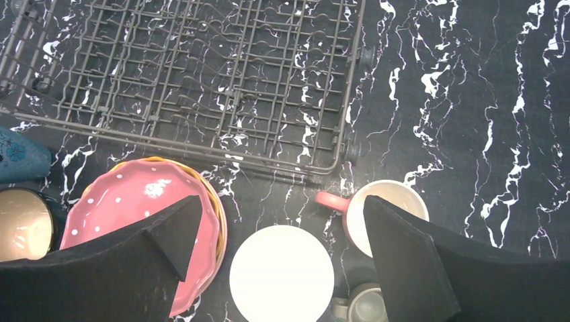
<question>Is the pink dotted plate at (x=135, y=190) located at a straight-line distance of at most 120 millimetres from the gripper's fingertips? Yes or no?</question>
<answer>No</answer>
<question>quick one: does the pink dotted plate at (x=135, y=190) move right or left to get to the pink mug at (x=388, y=189)?</question>
<answer>right</answer>
